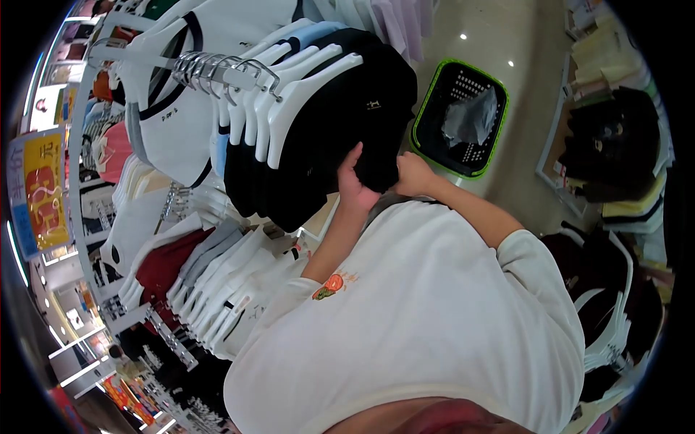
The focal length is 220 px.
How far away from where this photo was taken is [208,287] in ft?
1.635

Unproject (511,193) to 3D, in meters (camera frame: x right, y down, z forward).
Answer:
(1.148, -0.144, 1.162)

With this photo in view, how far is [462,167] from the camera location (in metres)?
0.827

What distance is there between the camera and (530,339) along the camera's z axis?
0.129 m

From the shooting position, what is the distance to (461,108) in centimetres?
100.1

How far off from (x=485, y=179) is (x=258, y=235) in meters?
1.346

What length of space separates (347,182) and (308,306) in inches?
9.04

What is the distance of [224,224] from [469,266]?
0.607 meters

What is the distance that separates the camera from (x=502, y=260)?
287 millimetres

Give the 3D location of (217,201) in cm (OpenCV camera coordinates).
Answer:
(-39.5, -4.6, 64.2)

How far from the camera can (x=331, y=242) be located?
1.386 feet

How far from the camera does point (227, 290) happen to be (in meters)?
0.504

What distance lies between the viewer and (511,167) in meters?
1.033

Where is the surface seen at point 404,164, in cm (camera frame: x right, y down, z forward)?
(12.3, -9.7, 40.9)

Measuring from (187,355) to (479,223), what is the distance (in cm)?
70.4

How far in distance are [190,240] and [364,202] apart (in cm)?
47.1

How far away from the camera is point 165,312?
47.3cm

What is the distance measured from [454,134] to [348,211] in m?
0.989
